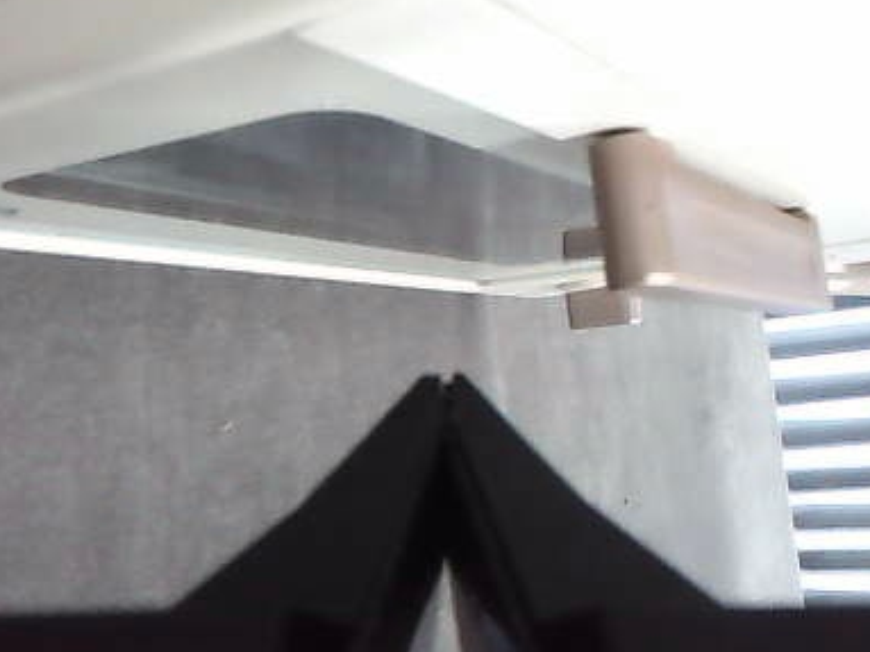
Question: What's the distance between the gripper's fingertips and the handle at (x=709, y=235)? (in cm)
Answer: 8.7 centimetres.

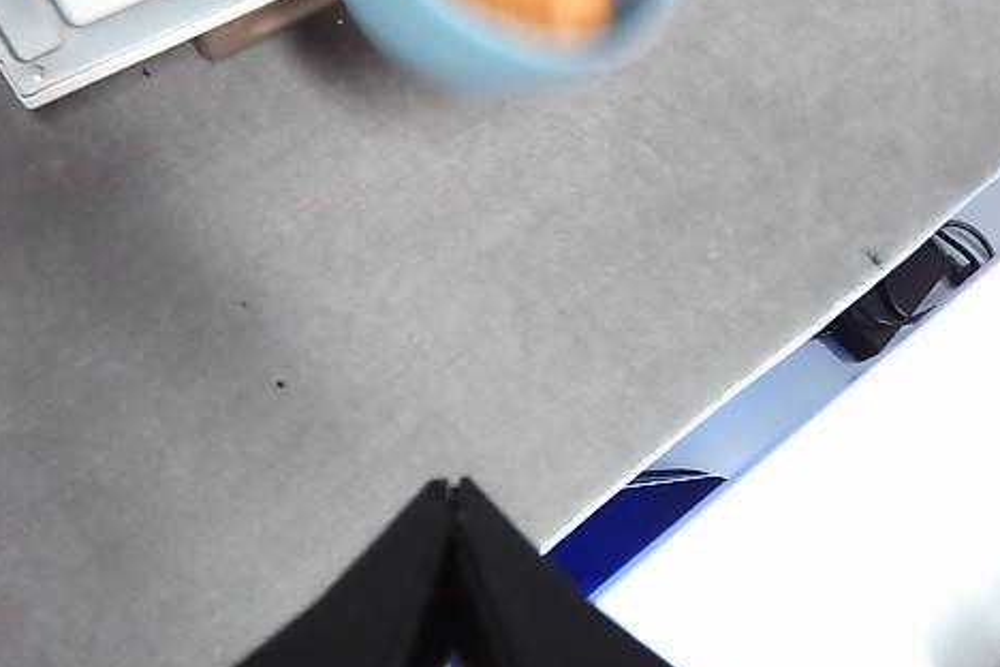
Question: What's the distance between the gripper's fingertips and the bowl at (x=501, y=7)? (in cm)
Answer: 23.4 centimetres.

